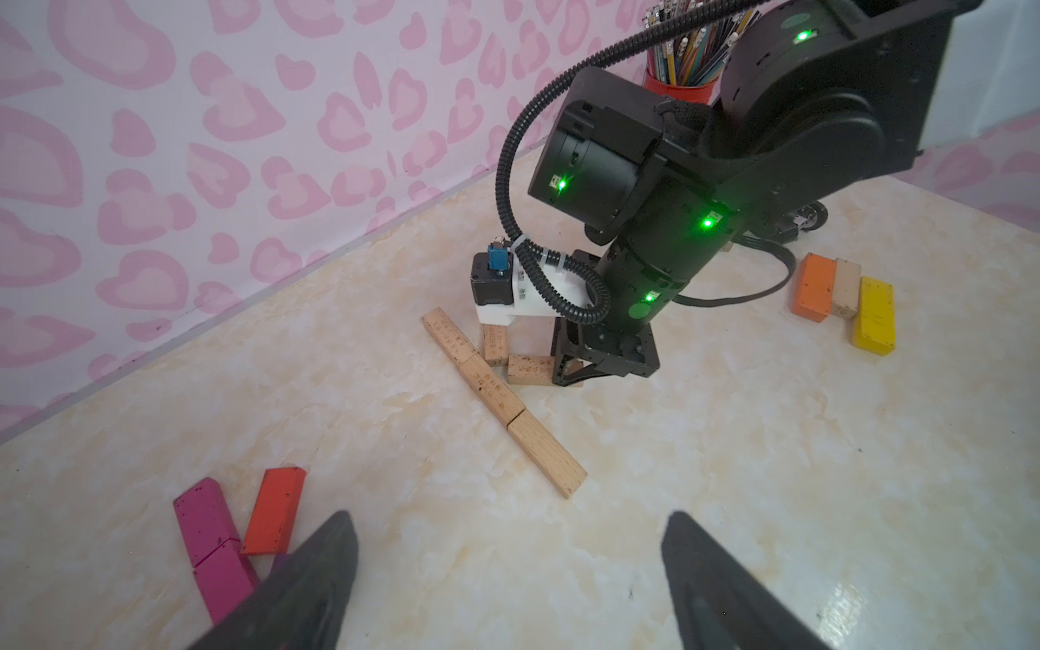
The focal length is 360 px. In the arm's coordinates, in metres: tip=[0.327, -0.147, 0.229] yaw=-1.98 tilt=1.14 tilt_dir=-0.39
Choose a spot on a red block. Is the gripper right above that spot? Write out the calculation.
Red block: pixel (275, 517)
Spot straight below the gripper: (521, 595)
Offset right in the picture ~ -0.197 m
Offset up in the picture ~ 0.047 m
Picture right, in the arm's axes = (cos(yaw), sin(yaw)) = (cos(-1.98), sin(-1.98)) = (-0.398, -0.917)
Picture up, in the arm's axes = (-sin(yaw), cos(yaw)) = (0.917, -0.398)
Move = offset right * picture right + offset up * picture up = -0.197 * (-0.398, -0.917) + 0.047 * (0.917, -0.398) = (0.122, 0.162) m
Target = tip + move = (0.327, -0.147) + (0.122, 0.162) = (0.449, 0.015) m
Length of the move = sqrt(0.122**2 + 0.162**2) = 0.203 m
Lined up (within 0.02 m)? 0.203 >= 0.02, so no
